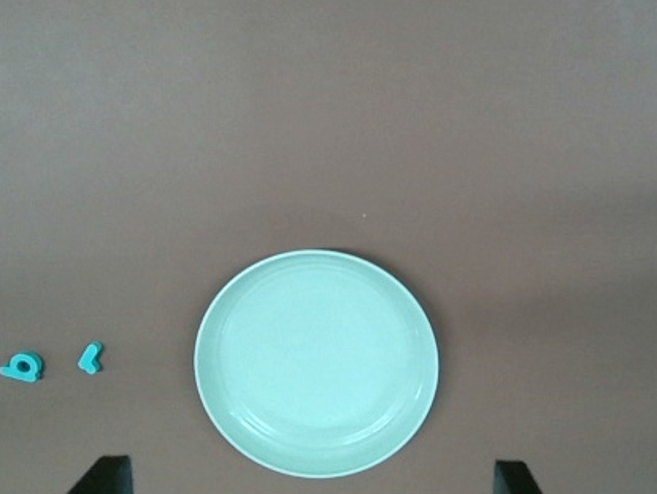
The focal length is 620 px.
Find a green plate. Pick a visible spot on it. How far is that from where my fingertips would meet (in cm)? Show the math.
Where the fingertips would meet: pixel (318, 474), depth ≈ 16.4 cm
Green plate: pixel (318, 362), depth ≈ 52.1 cm
Forward = object depth - fingertip depth = 52.1 - 16.4 = 35.7 cm
Right of the fingertips ≈ -2.4 cm
Down from the fingertips ≈ 3.6 cm
Straight-line distance = sqrt(forward^2 + right^2 + down^2) = sqrt(35.7^2 + (-2.4)^2 + 3.6^2) = 36.0 cm
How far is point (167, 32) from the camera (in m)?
0.472
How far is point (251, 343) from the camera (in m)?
0.518
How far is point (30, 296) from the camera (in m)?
0.521
